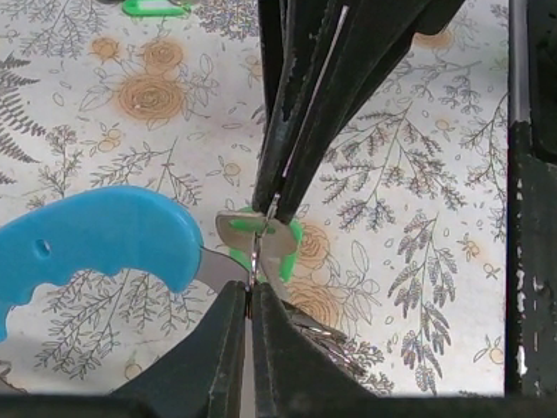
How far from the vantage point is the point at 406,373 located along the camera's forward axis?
0.891 feet

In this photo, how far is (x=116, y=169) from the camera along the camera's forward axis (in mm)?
318

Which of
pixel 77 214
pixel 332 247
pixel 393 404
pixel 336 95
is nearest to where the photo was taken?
pixel 393 404

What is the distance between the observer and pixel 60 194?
0.303 m

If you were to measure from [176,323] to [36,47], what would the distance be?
0.724 ft

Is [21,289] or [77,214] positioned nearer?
[77,214]

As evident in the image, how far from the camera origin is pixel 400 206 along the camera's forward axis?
1.082 ft

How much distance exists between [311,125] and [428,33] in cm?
7.1

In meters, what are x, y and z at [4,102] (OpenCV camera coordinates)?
(-0.169, -0.066, 0.334)

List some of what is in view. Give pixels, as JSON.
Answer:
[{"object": "green-tagged key", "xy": [287, 264]}, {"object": "keyring", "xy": [153, 6]}]

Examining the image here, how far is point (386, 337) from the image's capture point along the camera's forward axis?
0.281 m

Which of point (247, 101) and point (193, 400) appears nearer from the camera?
point (193, 400)

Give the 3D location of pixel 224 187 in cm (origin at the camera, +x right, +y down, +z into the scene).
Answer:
(-3.1, -1.2, 32.0)

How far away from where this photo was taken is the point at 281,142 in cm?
13.9

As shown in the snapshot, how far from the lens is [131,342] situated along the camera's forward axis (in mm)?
262

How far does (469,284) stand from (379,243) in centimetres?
5.4

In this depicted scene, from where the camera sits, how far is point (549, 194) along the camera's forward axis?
0.348 metres

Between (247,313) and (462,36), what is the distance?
374mm
